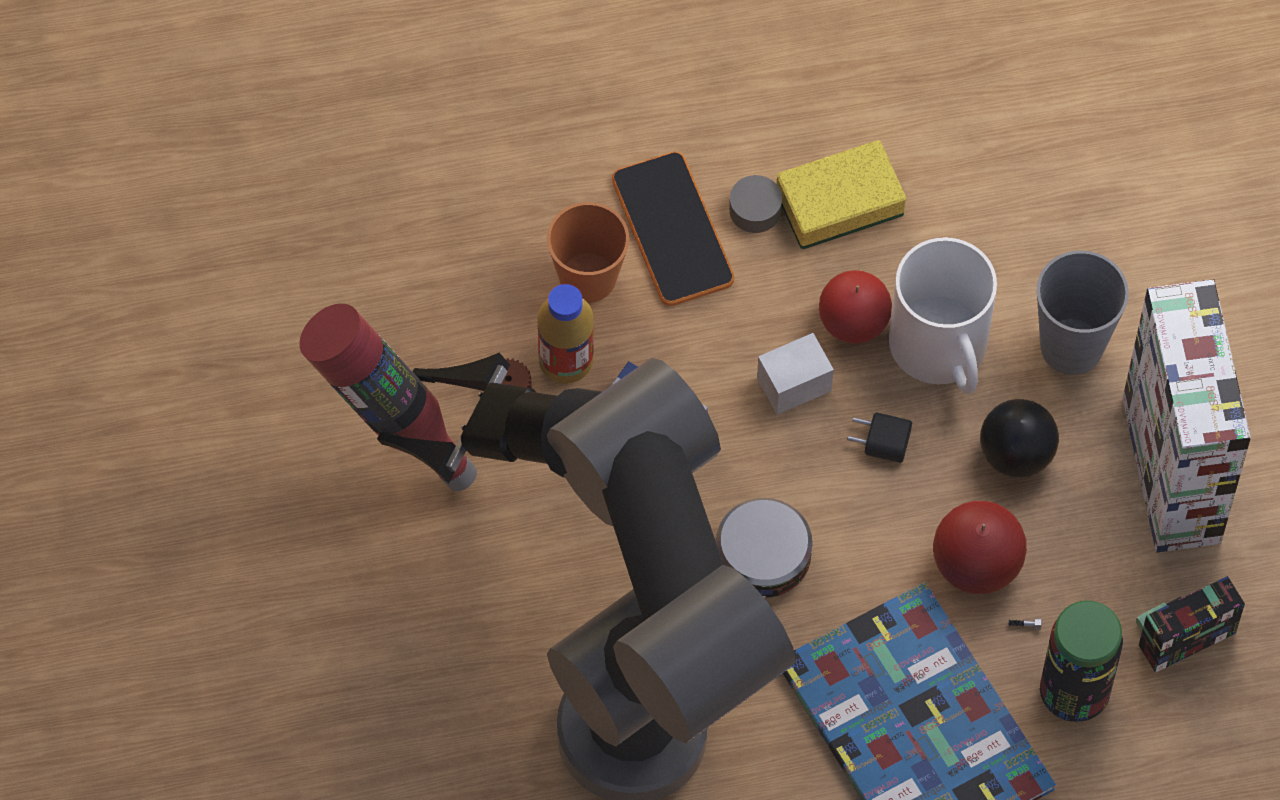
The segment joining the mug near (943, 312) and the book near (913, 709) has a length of 0.4 meters.
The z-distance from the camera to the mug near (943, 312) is 4.5 meters.
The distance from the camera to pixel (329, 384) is 4.5 meters.
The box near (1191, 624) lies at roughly 4.3 meters from the camera.
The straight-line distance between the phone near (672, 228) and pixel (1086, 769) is 0.6 meters.
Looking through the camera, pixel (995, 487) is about 4.5 meters away.
